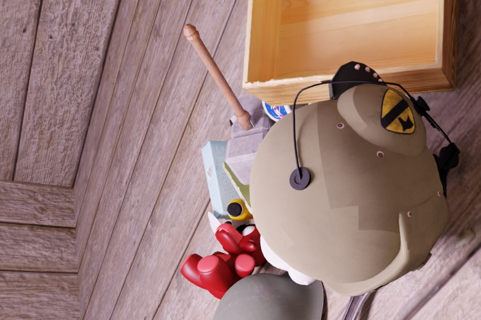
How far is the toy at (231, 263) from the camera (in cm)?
109.3
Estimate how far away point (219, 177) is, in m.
1.224
